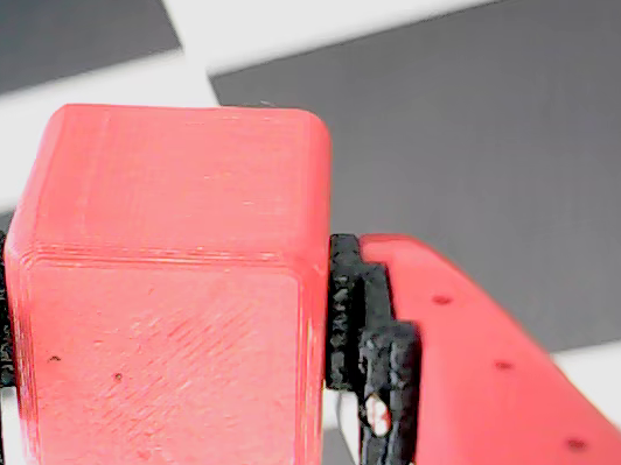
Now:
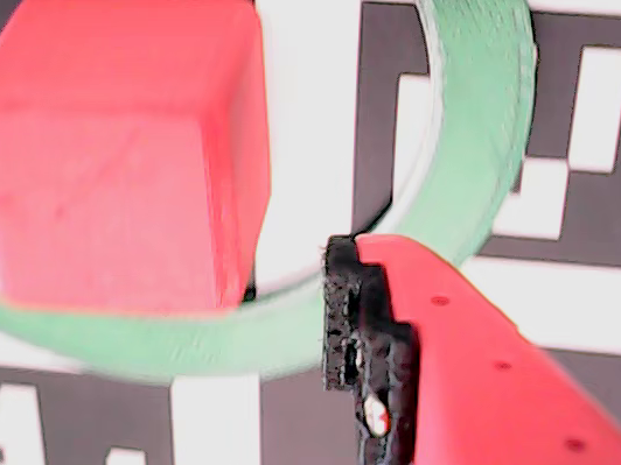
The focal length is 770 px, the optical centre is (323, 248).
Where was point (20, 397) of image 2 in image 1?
out of view
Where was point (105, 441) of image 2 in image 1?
out of view
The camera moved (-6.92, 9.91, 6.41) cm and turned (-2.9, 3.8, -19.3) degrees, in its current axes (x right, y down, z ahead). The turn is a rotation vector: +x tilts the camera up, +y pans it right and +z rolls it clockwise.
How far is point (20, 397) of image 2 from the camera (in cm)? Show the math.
In image 1: out of view, so can't triangulate
Depth ≈ 11.4 cm
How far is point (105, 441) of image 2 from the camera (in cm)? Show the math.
In image 1: out of view, so can't triangulate
Depth ≈ 11.5 cm
